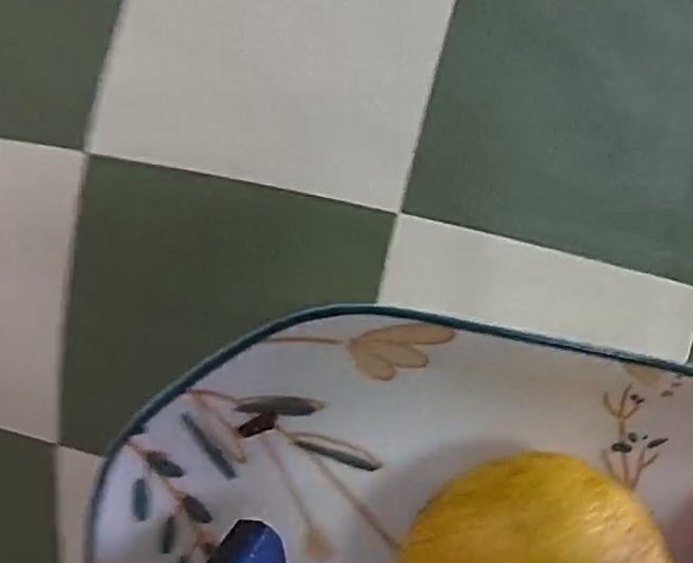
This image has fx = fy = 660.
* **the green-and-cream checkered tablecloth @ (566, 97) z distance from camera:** 14.2 centimetres
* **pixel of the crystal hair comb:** not in view
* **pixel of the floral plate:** (296, 365)
